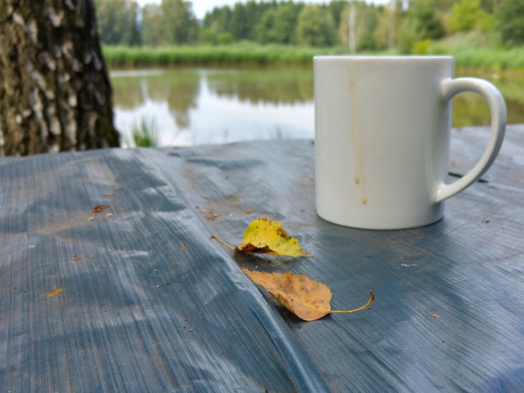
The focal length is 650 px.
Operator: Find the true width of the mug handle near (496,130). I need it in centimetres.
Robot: The mug handle near (496,130): about 3.9 centimetres.
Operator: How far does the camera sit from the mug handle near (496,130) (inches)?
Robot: That's 13.6 inches.
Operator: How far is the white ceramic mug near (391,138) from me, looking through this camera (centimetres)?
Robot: I'd estimate 36.4 centimetres.
